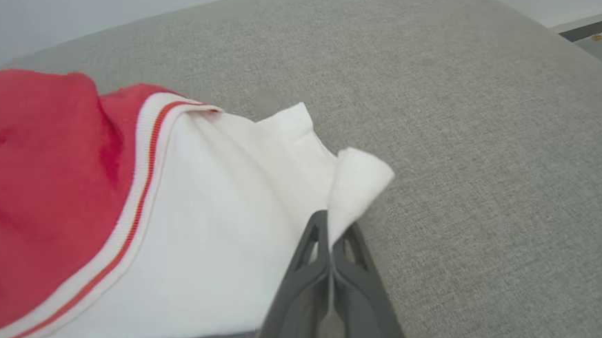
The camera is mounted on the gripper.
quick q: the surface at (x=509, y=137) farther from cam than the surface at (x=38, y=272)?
yes
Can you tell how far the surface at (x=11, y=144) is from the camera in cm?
18.1
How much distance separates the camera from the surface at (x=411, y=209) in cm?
15.6
